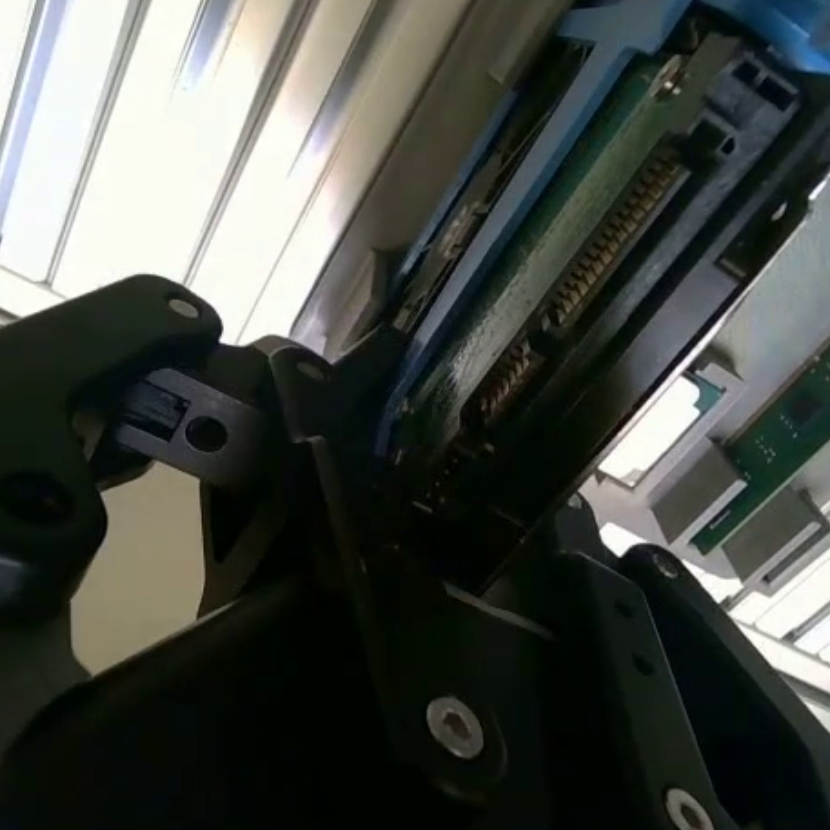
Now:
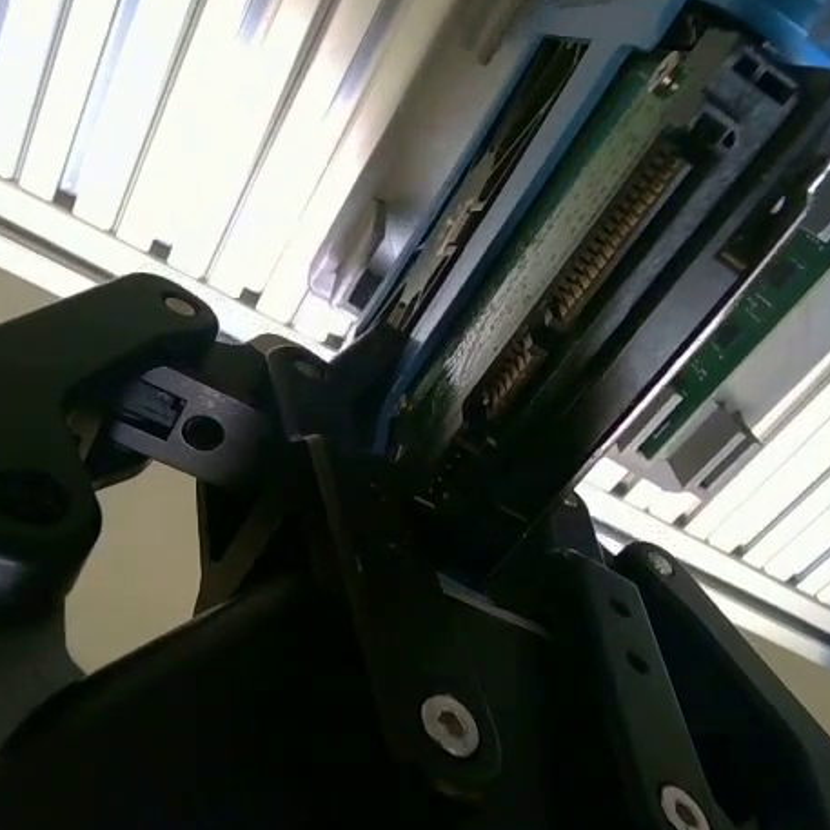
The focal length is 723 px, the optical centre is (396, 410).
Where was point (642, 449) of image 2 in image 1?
[695, 541]
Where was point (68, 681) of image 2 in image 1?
on the gripper
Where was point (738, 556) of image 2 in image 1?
[789, 642]
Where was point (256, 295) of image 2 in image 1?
hidden
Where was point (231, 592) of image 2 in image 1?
on the gripper
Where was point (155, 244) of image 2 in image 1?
hidden
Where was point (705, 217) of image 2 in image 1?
moved
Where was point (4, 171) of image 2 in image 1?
out of view
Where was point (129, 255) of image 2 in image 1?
hidden
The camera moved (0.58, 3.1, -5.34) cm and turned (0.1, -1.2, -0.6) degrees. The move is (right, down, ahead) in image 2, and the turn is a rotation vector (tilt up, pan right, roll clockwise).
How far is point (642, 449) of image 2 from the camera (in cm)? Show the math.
In image 1: (695, 541)
Lens distortion: small
Without the rotation = (695, 541) rotated by (-0.1, 1.2, 0.6) degrees = (712, 547)
Shift in y = 547 - 449 = 98 px
Pixels from centre = 547 - 410 = 137 px
Depth = (focal length × move down - pixels from centre × move ahead) / shift = (723 × 3.1 - 137 × (-5.34)) / 98 = (2241.3 - (-731.58)) / 98 = 2972.88 / 98 = 30.3 cm
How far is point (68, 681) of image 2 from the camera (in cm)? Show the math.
In image 1: it moves with the camera, so can't triangulate
Depth by eye ≈ 6.5 cm
